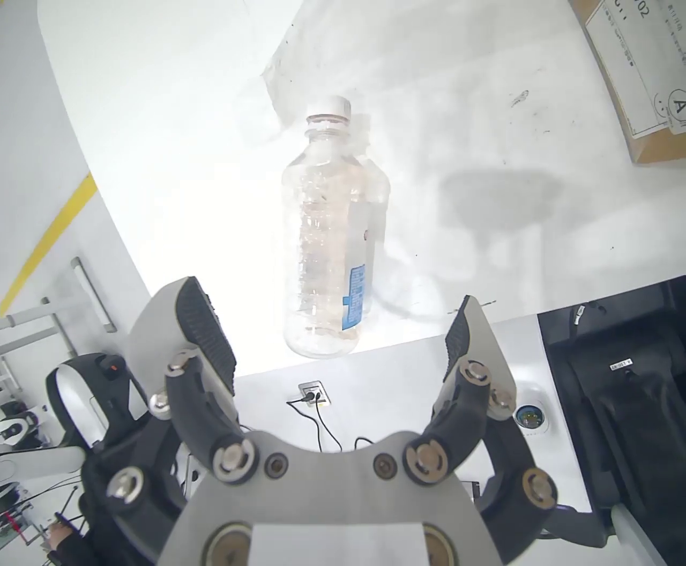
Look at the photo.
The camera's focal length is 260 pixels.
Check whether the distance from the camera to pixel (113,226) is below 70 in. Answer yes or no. yes
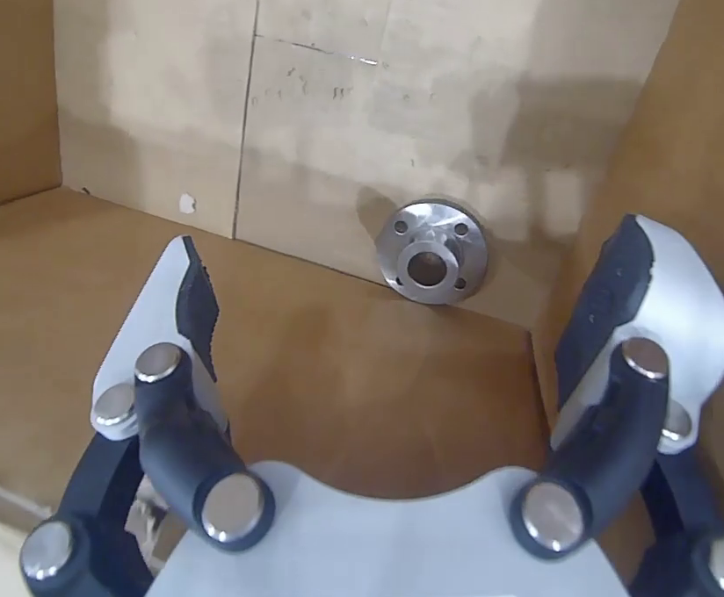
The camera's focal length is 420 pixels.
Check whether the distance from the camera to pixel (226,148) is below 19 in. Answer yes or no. yes
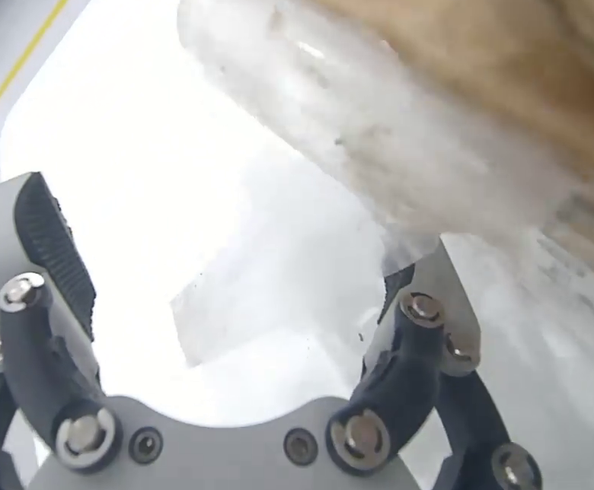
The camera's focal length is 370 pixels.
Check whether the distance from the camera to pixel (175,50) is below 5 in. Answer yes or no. no
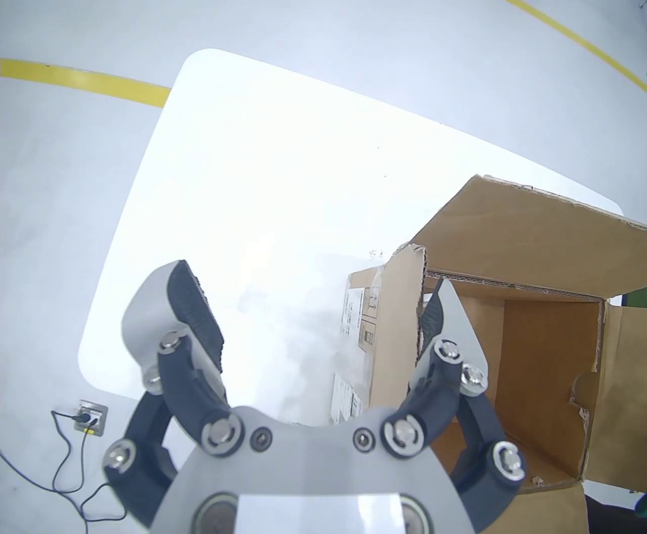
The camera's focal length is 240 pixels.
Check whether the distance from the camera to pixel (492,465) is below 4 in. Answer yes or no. yes
